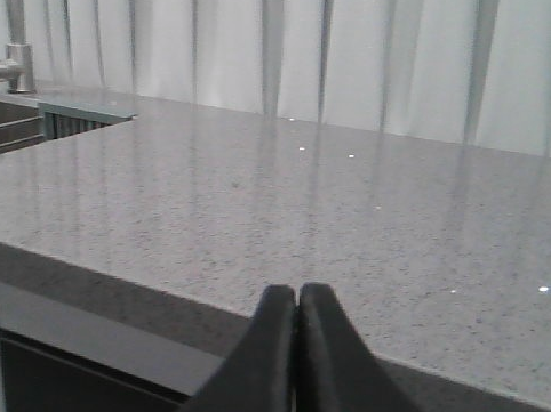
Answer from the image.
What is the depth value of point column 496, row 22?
It's 831 mm away.
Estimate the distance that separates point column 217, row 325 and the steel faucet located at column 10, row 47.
Straight line: 889 mm.
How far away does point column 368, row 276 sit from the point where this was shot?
Around 456 mm.
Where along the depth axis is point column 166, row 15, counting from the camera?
About 1065 mm from the camera.
